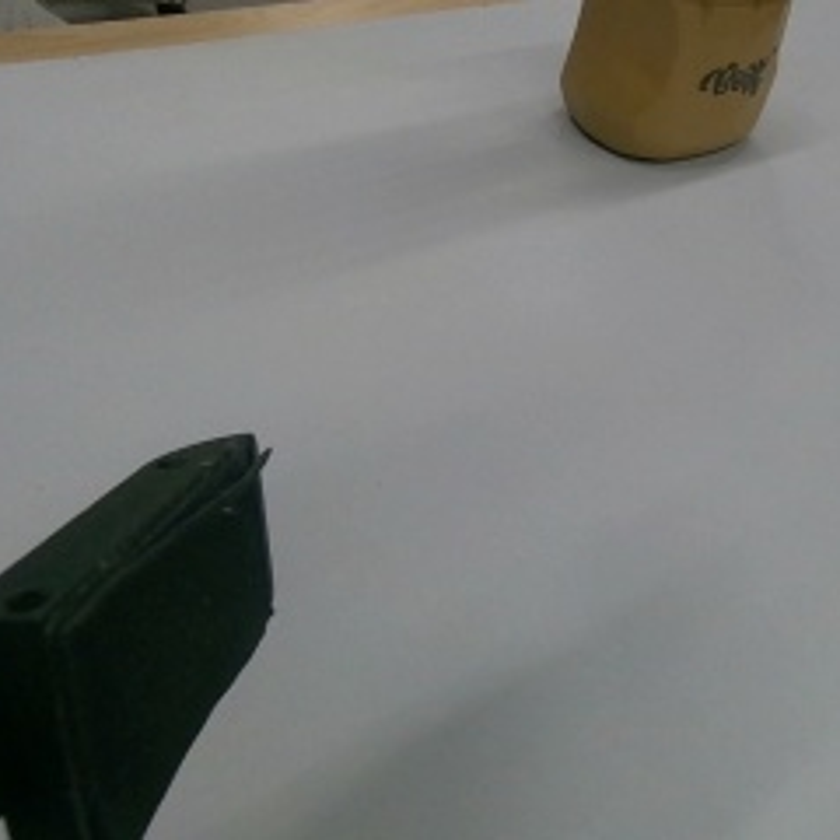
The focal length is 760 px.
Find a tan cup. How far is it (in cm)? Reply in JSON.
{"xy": [673, 61], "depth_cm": 27.0}
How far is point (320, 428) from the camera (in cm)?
18.4
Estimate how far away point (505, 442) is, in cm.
18.7
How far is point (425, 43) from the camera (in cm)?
36.6
